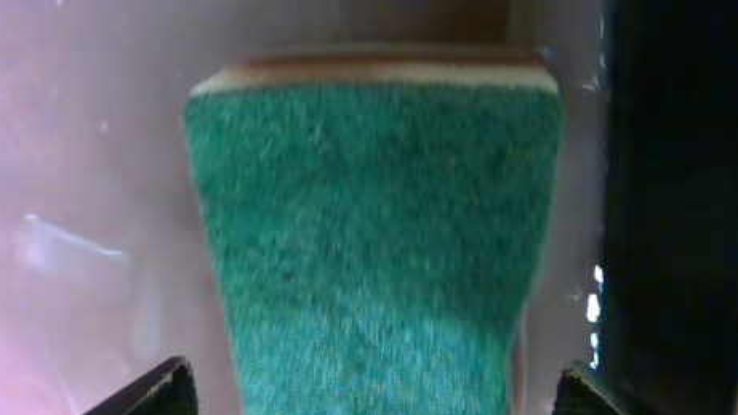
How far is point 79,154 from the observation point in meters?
0.112

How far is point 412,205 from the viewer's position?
2.99 inches

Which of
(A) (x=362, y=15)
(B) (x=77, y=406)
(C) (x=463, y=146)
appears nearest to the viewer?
(C) (x=463, y=146)

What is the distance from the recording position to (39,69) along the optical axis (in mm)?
105

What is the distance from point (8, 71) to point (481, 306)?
0.341ft

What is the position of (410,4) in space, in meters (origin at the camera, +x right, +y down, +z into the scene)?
(0.008, -0.037, 0.094)

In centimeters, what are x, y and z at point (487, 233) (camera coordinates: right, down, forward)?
(1.7, 0.4, 7.7)

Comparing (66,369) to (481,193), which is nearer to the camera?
(481,193)

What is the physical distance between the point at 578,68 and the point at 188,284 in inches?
3.84

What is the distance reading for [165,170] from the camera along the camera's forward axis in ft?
0.367

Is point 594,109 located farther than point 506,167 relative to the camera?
Yes

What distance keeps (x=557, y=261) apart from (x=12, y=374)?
144mm

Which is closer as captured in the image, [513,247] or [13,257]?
[513,247]

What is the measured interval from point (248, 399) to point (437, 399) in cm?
3.4

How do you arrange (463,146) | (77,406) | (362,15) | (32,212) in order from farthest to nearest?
(77,406) > (32,212) > (362,15) > (463,146)

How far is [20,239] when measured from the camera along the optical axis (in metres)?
0.123

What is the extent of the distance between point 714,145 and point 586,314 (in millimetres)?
45

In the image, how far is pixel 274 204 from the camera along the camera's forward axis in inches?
3.09

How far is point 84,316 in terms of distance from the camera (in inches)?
5.14

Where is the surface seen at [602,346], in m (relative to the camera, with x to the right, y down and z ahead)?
(0.054, 0.032, 0.120)

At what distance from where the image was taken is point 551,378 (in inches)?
4.94

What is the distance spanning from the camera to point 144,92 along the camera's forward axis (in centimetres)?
10.5
